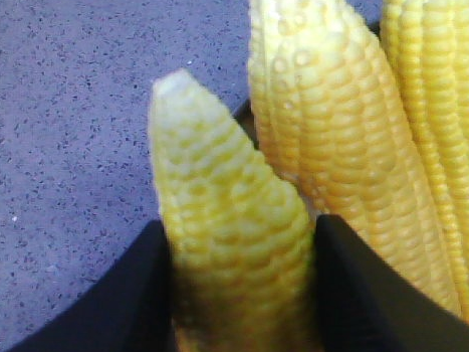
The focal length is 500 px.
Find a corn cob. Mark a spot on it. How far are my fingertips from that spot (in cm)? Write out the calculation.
Where the fingertips would meet: pixel (243, 251), depth ~ 12.0 cm
Corn cob: pixel (239, 228), depth ~ 10.5 cm
Ahead = object depth - fingertip depth = 10.5 - 12.0 = -1.5 cm
Right of the fingertips ~ -0.1 cm
Down from the fingertips ~ -0.9 cm
Straight-line distance = sqrt(ahead**2 + right**2 + down**2) = sqrt((-1.5)**2 + (-0.1)**2 + (-0.9)**2) = 1.8 cm
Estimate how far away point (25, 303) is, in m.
0.267
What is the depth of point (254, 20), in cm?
13.5
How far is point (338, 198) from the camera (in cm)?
13.9
